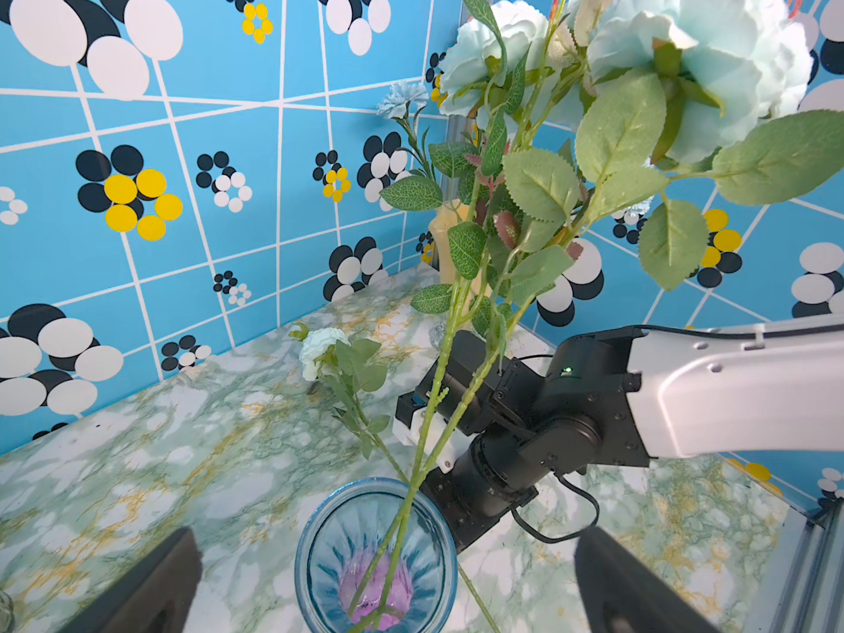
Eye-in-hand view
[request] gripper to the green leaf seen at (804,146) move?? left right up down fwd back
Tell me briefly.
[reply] The fingertips need to go 17.4 centimetres to the right, 7.8 centimetres up and 11.0 centimetres forward.
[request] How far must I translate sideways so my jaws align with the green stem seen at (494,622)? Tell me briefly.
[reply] That's 12.1 centimetres to the right.
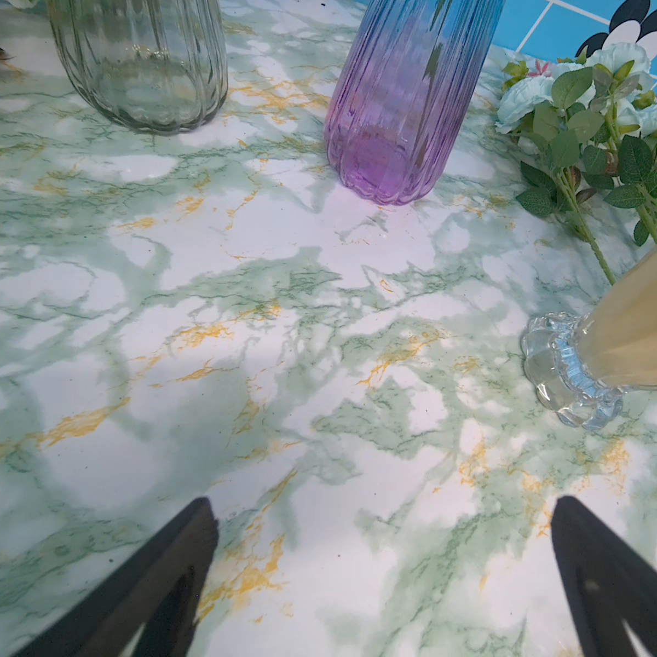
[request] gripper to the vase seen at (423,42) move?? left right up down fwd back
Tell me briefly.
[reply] The fingertips need to go 3.0 centimetres to the right, 12.5 centimetres up and 22.3 centimetres forward.
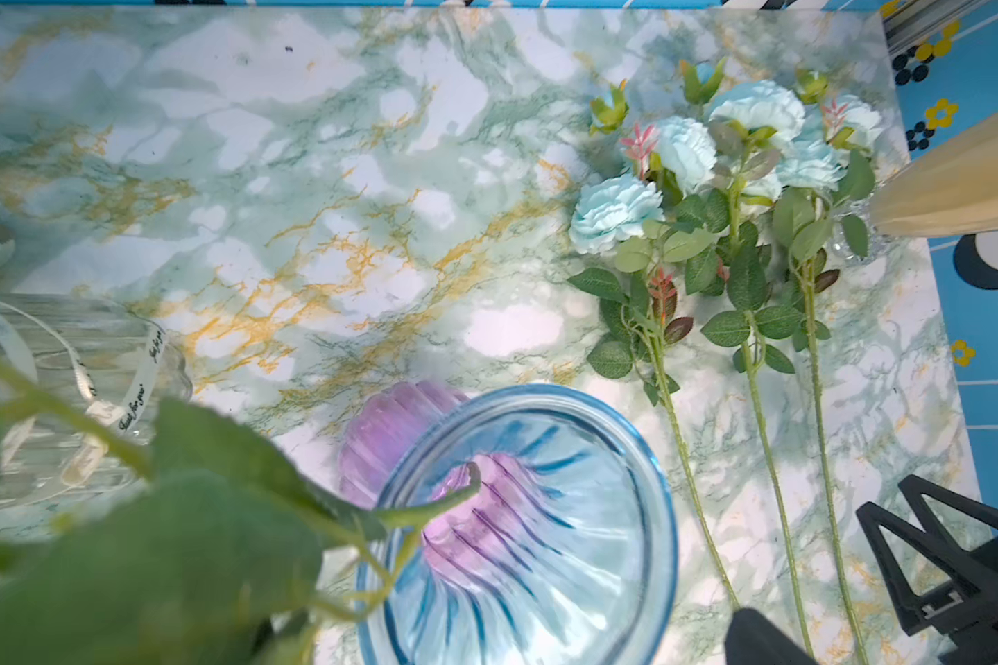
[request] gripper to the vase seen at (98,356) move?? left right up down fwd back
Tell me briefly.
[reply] The fingertips need to go 16.4 centimetres to the left, 0.6 centimetres up and 11.2 centimetres forward.
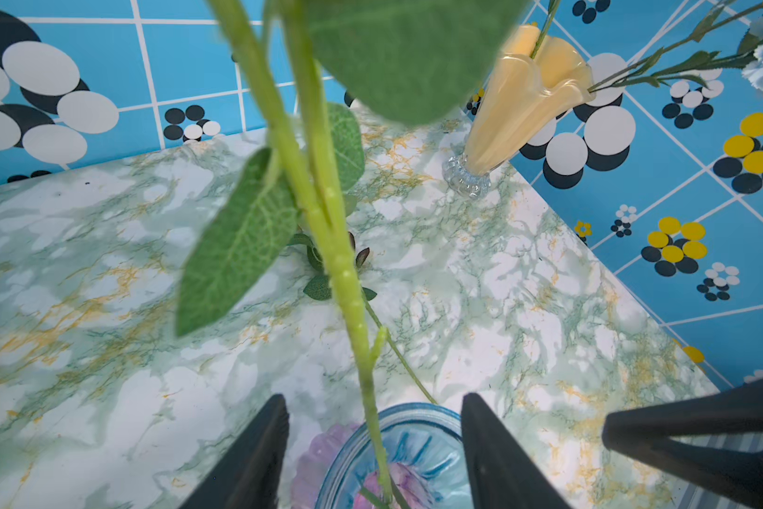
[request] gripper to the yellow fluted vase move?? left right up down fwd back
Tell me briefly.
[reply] The fingertips need to go 20.2 centimetres to the right, 5.9 centimetres up and 35.6 centimetres forward.
